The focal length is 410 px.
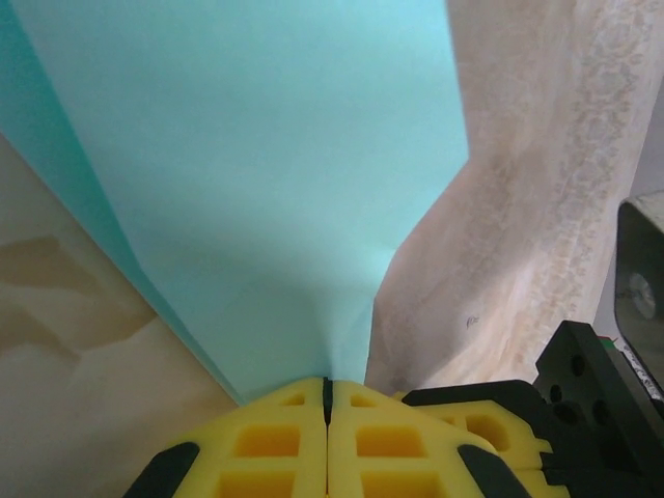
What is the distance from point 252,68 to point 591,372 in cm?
12.3

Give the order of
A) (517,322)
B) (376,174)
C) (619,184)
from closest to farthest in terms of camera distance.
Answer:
(376,174), (517,322), (619,184)

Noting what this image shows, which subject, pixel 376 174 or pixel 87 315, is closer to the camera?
pixel 87 315

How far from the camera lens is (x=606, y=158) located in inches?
13.20

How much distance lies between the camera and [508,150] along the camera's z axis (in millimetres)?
176

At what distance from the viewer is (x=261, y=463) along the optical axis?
59 mm

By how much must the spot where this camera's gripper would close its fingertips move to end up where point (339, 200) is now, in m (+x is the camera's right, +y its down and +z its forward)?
(0.003, -0.047, 0.006)

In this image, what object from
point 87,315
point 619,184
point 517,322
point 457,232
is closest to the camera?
point 87,315

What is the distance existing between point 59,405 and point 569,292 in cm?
39.5

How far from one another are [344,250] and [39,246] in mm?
65

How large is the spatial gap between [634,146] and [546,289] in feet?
0.857

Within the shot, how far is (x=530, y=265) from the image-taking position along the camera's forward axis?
0.802 ft

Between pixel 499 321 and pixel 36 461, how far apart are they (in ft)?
0.713

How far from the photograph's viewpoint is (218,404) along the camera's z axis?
90 mm

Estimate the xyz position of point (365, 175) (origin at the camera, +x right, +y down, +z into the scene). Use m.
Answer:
(0.011, -0.020, 0.106)

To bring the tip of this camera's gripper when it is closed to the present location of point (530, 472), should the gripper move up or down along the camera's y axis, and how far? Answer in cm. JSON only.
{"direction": "down", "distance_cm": 2.0}

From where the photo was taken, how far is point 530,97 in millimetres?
179

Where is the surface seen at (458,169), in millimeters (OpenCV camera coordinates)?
(47, -29, 145)

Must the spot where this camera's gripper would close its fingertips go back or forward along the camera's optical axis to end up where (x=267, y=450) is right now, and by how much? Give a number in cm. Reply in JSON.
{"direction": "back", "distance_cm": 2.1}

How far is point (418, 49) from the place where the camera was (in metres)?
0.110

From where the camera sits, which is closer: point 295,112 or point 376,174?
point 295,112

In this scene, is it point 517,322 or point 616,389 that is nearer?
point 616,389

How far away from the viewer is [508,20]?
145 mm

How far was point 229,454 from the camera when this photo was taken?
6.3cm

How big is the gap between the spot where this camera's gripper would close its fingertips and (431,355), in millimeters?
87

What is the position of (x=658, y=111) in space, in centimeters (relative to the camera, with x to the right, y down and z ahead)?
(40.4, -17.1, 49.0)

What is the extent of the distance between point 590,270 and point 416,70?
1.329 feet
